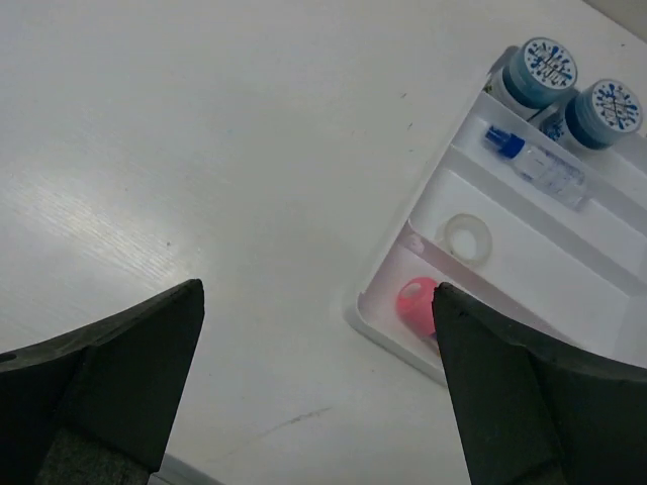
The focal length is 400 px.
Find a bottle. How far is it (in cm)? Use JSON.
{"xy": [540, 167], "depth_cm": 43.4}
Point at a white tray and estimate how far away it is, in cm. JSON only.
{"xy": [564, 270], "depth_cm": 41.0}
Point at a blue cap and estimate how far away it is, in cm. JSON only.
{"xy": [506, 141], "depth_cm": 41.9}
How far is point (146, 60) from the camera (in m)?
0.374
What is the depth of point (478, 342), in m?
0.104
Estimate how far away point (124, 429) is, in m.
0.094
